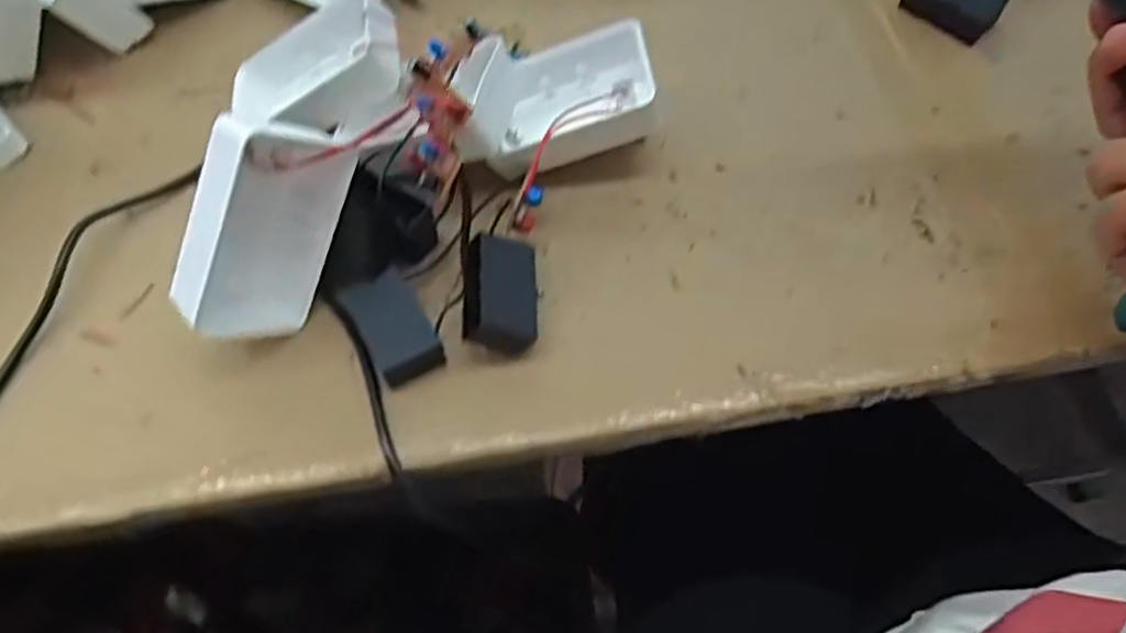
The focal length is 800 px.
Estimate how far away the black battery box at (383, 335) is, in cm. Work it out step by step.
Endpoints: (360, 282), (412, 380)
True span ≈ 5.0 cm
Span in the image = √((412 − 360)² + (380 − 282)²) = 111 px
Distance = focal length × true span / span in the image = 800 × 5.0 / 111 = 36.0 cm
